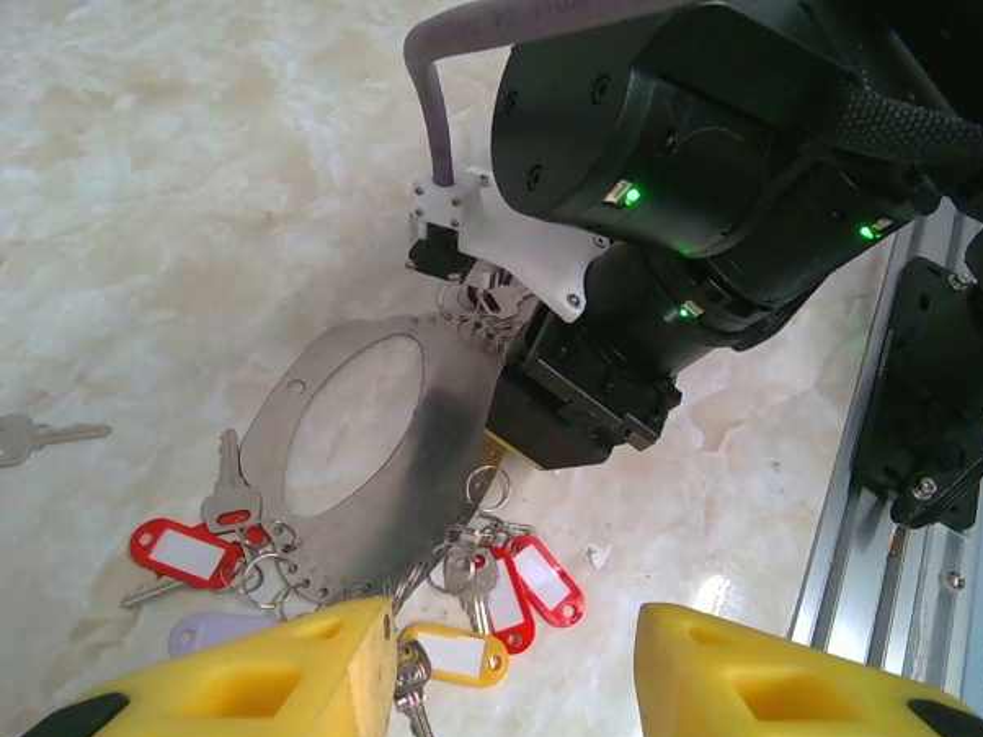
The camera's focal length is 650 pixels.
Operator: How much approach distance remains between the fingertips and the loose key seen at x=49, y=435? Tell me briefly.
Robot: Still 18.9 centimeters.
Operator: Is the gripper to the left of the loose key seen at x=49, y=435 in the image?
Robot: No.
